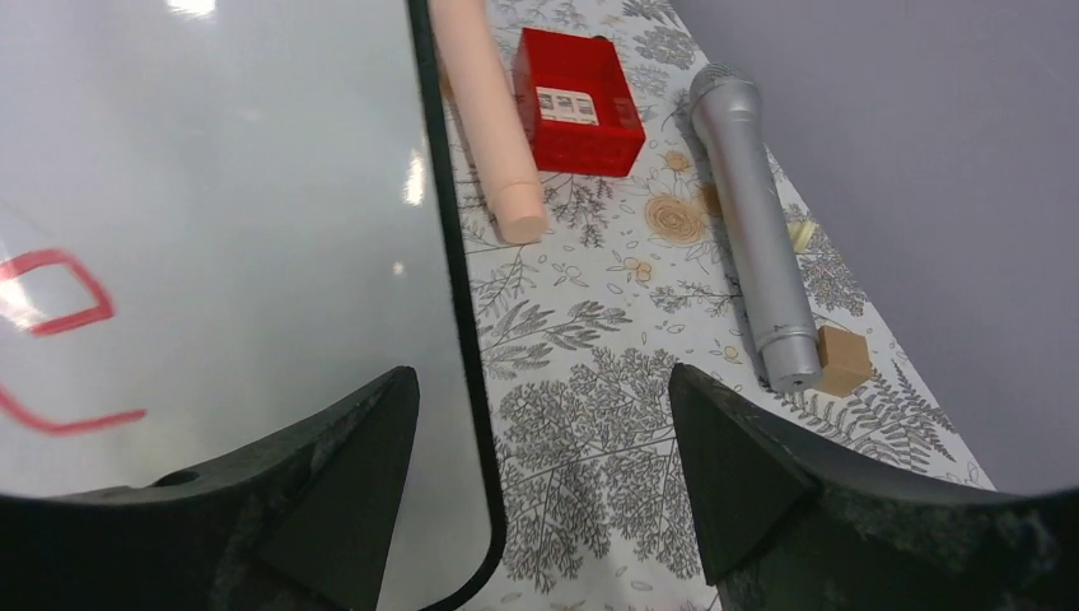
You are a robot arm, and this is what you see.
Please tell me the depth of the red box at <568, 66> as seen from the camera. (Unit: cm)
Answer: The red box at <568, 66> sits about 37.3 centimeters away.
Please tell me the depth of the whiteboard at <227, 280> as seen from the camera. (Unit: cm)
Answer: The whiteboard at <227, 280> sits about 12.6 centimeters away.
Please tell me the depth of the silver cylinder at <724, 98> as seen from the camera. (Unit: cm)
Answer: The silver cylinder at <724, 98> sits about 35.3 centimeters away.
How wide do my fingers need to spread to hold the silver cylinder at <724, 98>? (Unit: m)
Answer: Just about 0.031 meters.
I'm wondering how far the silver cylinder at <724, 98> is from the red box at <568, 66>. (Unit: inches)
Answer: Looks like 4.2 inches.
